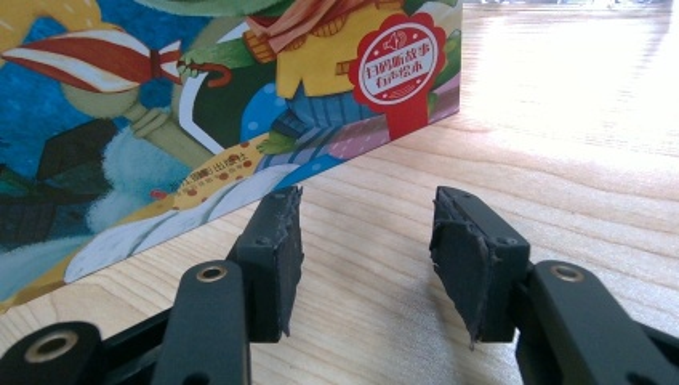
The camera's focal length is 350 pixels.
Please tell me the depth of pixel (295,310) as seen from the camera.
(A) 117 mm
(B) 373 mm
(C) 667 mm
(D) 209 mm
A
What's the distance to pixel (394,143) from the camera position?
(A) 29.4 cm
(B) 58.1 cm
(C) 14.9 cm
C
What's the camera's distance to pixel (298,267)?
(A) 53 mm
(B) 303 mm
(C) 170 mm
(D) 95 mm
D
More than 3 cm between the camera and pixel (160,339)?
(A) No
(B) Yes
B
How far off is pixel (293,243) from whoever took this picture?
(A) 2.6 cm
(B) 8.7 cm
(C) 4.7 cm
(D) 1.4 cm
B
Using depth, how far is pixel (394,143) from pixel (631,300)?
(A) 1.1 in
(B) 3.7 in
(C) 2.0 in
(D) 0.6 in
B
